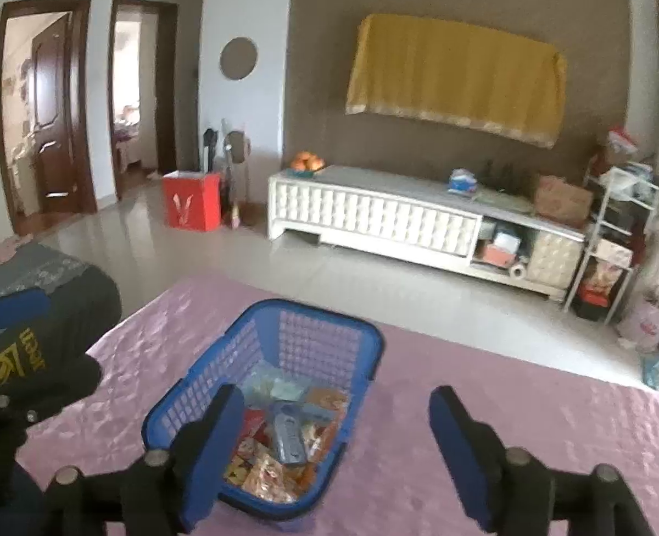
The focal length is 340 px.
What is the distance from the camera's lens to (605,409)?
40.0cm

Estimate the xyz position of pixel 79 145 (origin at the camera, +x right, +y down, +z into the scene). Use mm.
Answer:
(-2031, -1063, 2060)

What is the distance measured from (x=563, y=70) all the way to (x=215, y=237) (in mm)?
2156

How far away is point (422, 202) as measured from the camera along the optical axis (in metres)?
1.535

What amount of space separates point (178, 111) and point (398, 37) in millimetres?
2305

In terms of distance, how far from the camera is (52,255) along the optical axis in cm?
80.2

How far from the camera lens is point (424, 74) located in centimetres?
148.6

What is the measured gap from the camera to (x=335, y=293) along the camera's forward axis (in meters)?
1.471

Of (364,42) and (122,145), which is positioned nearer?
(364,42)

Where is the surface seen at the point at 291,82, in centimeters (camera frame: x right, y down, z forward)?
(-23.2, -113.0, 180.9)

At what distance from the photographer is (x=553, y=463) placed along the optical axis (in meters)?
0.330

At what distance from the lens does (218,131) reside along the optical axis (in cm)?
201.6

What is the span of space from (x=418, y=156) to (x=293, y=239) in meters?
0.844

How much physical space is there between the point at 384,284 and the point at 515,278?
683 millimetres

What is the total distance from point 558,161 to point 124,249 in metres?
2.539

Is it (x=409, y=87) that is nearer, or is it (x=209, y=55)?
(x=409, y=87)

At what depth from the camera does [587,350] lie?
45.95 inches

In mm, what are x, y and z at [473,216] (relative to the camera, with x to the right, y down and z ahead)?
(676, -253, 1483)

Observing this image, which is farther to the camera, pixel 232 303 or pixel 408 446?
pixel 232 303

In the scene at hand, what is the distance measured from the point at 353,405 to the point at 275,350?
7.21 inches

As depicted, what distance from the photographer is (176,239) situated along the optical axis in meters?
1.893

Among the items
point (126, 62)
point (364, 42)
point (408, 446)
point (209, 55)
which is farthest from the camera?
point (126, 62)

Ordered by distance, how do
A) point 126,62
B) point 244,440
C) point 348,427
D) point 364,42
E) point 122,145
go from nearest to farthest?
point 348,427 < point 244,440 < point 364,42 < point 126,62 < point 122,145
